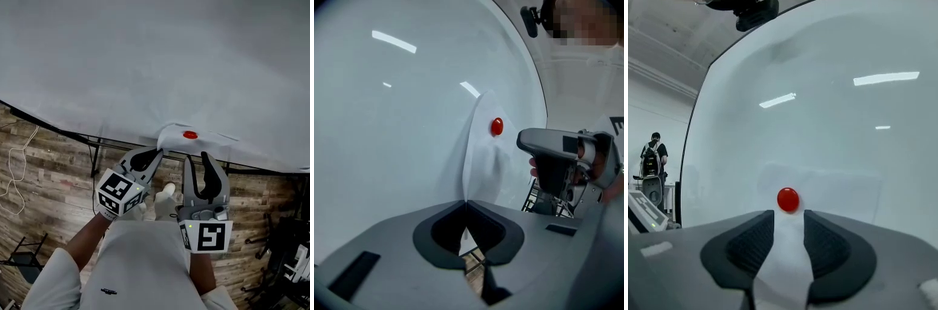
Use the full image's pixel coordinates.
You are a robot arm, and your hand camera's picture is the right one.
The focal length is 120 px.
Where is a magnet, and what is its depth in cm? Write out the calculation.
Position in the image: (788, 199)
Edge pixels: (788, 187), (788, 213)
Span in pixels = 213 - 187 = 26 px
Real span: about 3.1 cm
Depth = focal length * real span / span in pixels = 120 * 3.1 / 26 = 14.3 cm
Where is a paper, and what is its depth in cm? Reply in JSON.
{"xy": [841, 187], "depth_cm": 11.8}
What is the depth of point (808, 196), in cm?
13.3
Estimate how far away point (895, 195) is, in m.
0.090
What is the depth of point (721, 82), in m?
0.319
